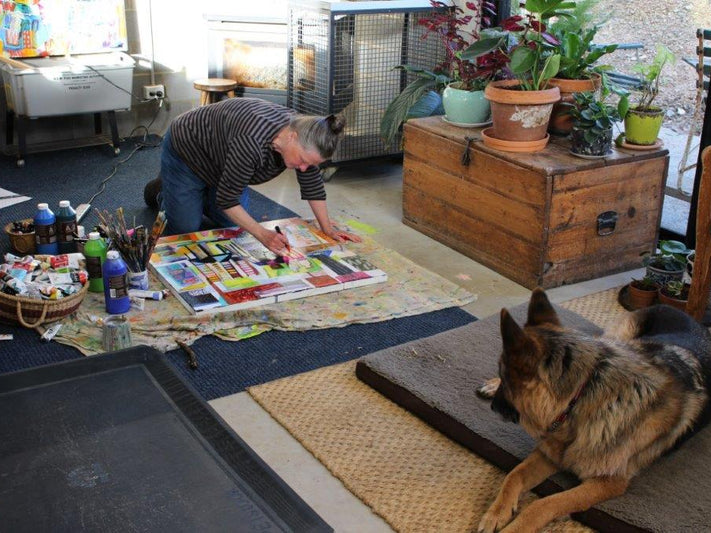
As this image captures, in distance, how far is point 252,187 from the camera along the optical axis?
4.36 metres

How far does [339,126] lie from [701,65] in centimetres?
172

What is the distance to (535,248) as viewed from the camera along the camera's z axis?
3177mm

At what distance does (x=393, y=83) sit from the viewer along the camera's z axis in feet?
14.7

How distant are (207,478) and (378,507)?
948mm

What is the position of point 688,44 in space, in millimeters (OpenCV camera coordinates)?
(1486, -991, 3626)

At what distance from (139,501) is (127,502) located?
0.01m

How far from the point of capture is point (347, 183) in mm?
4492

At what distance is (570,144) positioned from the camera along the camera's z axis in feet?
11.0

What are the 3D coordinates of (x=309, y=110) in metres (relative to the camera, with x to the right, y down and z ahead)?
(-0.25, -0.86, 4.46)

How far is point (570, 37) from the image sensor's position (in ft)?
10.9

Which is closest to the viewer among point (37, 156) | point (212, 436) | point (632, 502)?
point (212, 436)

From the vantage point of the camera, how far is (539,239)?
315cm

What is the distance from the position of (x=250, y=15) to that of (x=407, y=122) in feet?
5.95

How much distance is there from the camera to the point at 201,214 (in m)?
3.52

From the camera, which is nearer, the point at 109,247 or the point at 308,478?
the point at 308,478

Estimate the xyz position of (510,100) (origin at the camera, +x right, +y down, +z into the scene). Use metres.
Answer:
(0.61, -0.66, 3.22)

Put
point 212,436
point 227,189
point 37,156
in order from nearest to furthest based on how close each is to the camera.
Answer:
point 212,436 < point 227,189 < point 37,156

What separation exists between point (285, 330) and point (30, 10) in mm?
2898

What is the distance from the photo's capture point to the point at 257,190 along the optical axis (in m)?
4.33

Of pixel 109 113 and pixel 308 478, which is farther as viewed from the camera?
pixel 109 113

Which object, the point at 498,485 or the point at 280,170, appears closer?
the point at 498,485

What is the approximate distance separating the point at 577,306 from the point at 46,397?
7.41 ft
